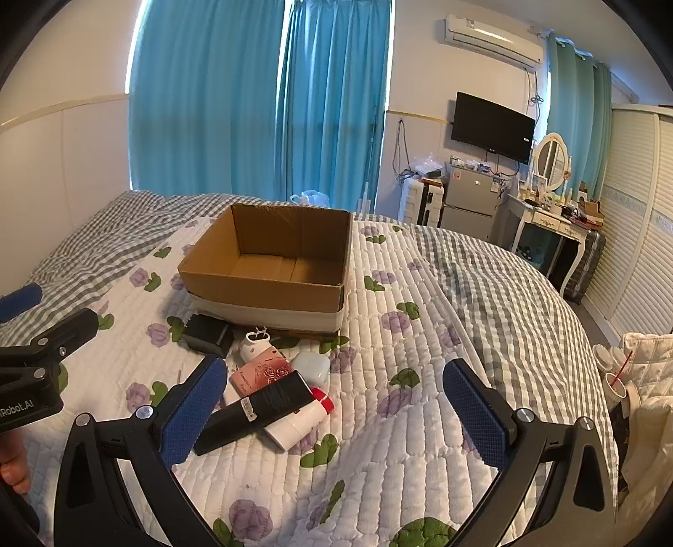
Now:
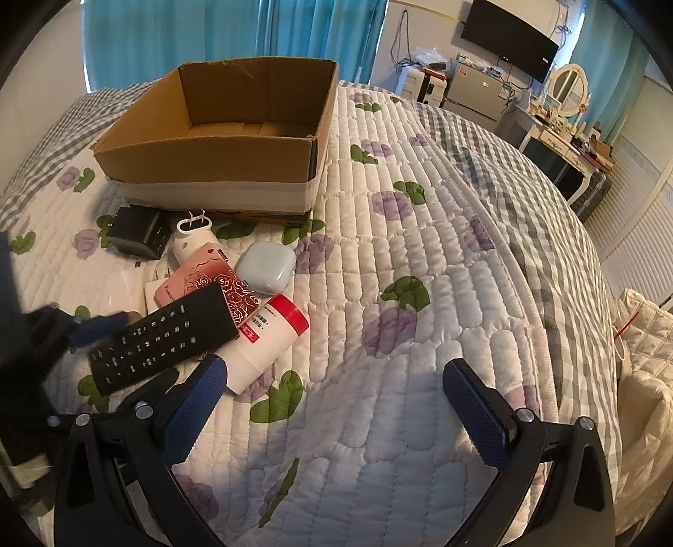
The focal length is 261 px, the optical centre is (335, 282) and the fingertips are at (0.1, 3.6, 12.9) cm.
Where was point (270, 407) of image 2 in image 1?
[315, 457]
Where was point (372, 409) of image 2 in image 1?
[388, 441]
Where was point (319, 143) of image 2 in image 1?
[345, 287]
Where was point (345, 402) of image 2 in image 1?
[370, 443]
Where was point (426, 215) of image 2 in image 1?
[419, 326]
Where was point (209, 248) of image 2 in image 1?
[272, 350]
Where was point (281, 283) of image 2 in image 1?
[321, 379]
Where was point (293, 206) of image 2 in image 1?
[327, 328]
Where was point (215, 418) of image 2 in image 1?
[275, 464]
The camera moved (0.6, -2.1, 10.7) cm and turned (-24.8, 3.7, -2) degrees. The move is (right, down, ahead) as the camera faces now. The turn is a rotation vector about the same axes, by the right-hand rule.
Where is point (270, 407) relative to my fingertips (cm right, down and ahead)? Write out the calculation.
Match in image 1: (315, 457)
Lens distortion: too large to triangulate
Depth ~ 16.6 cm
Right of the camera ~ -4.6 cm
Down from the camera ~ 8.9 cm
From the fingertips = (right, down, depth) - fingertips = (-4.6, 8.9, 16.6) - (0.1, 3.6, 12.9) = (-4.7, 5.3, 3.7) cm
Would the fingertips close on that exact spot? no
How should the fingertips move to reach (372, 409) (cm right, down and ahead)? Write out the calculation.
Match in image 1: (388, 441)
Lens distortion: too large to triangulate
Depth ~ 11.9 cm
Right of the camera ~ 1.8 cm
Down from the camera ~ 6.4 cm
From the fingertips = (right, down, depth) - fingertips = (1.8, 6.4, 11.9) - (0.1, 3.6, 12.9) = (1.7, 2.8, -1.0) cm
Would the fingertips close on that exact spot? no
